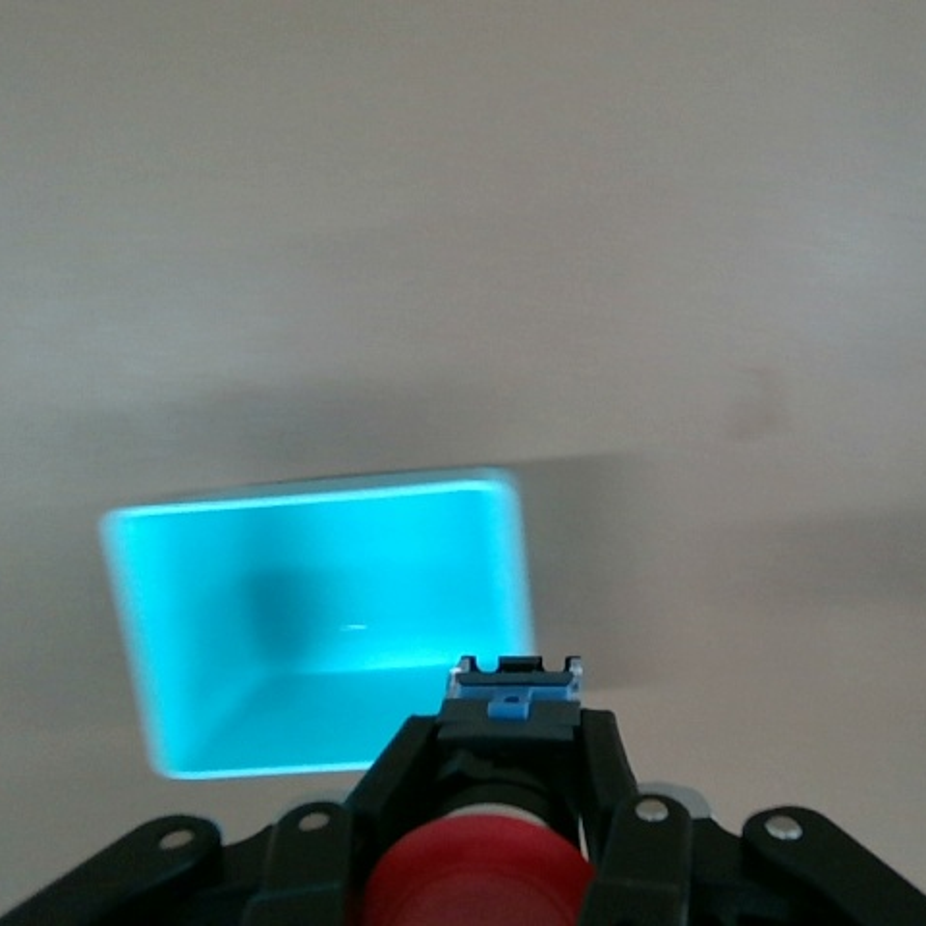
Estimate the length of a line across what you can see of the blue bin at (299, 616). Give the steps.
True size ≈ 16.1 cm
Opposite edges: (128, 647), (527, 604)
Apparent size = √((527 - 128)² + (647 - 604)²) = 401 px
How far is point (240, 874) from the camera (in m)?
0.10
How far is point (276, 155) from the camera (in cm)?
30.9
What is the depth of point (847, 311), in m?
0.31
